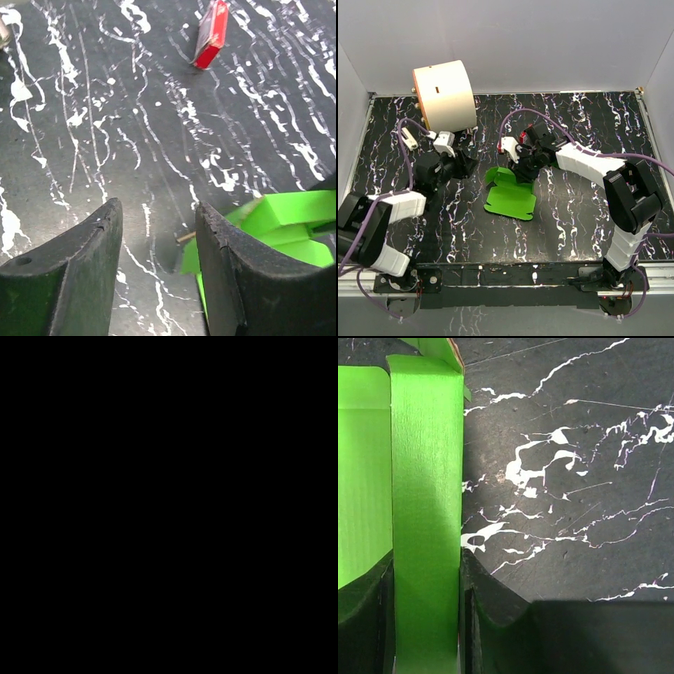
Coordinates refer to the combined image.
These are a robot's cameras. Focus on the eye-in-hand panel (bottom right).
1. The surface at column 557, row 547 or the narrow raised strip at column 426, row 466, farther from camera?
surface at column 557, row 547
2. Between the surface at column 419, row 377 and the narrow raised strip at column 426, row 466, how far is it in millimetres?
27
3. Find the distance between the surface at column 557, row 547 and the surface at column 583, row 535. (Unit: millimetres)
17
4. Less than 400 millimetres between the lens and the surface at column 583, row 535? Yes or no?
yes
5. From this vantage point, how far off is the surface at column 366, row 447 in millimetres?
172
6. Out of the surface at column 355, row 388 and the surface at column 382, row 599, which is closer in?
surface at column 382, row 599
